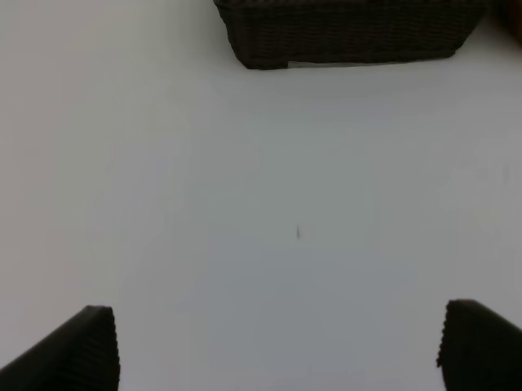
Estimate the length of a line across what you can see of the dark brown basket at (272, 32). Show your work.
Actual size ≈ 23.7 cm
Edge pixels: (227, 34), (468, 34)
Size in pixels = 468 − 227 = 241 px
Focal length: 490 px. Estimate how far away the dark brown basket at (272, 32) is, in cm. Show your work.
Depth = focal length × actual size ÷ size in pixels = 490 × 23.7 ÷ 241 = 48.2 cm
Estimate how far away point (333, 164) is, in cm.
45.5
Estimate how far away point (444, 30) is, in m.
0.482
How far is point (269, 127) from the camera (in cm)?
47.6
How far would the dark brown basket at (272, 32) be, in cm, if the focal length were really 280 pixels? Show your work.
Depth = focal length × actual size ÷ size in pixels = 280 × 23.7 ÷ 241 = 27.5 cm
